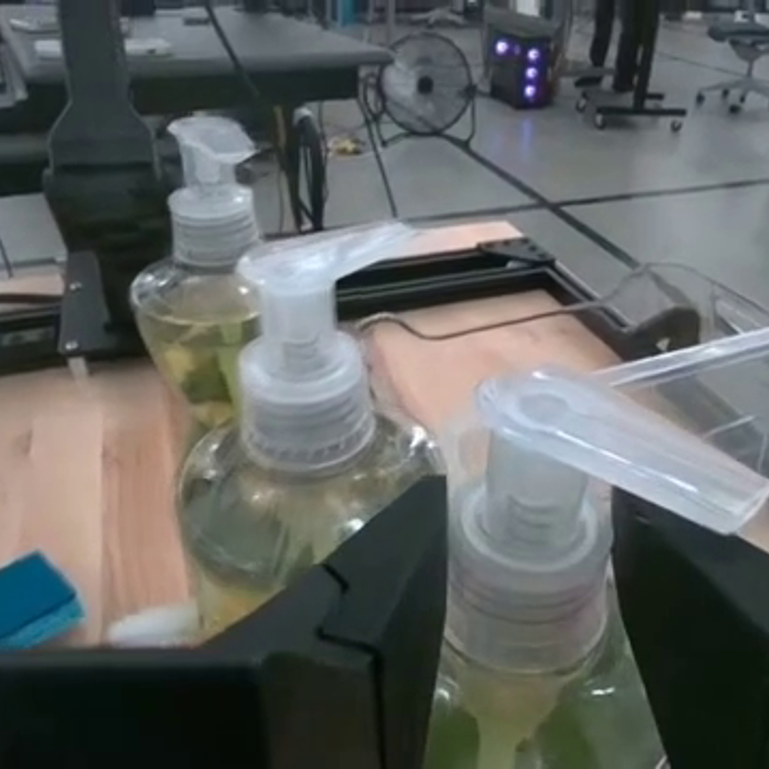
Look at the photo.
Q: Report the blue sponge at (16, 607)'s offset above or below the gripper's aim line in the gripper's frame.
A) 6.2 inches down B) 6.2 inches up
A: A)
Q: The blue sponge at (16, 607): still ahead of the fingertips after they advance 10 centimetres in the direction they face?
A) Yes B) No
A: A)
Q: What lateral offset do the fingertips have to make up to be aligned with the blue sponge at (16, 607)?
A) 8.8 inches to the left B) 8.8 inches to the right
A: A)
